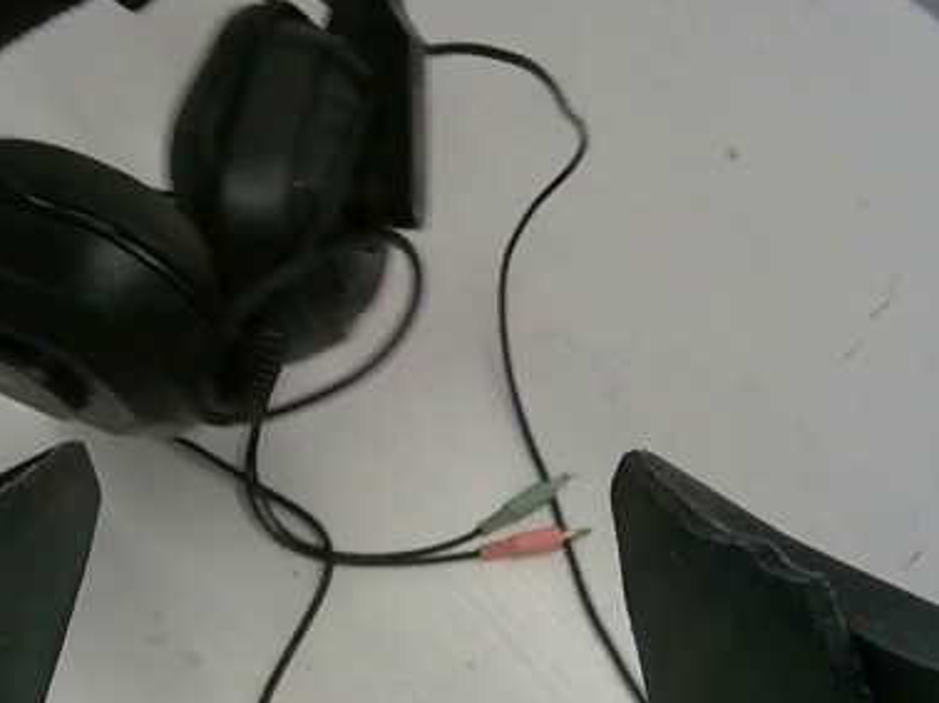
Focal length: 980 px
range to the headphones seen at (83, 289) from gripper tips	100 mm
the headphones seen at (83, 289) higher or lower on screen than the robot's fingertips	higher
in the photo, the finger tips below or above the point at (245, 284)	below
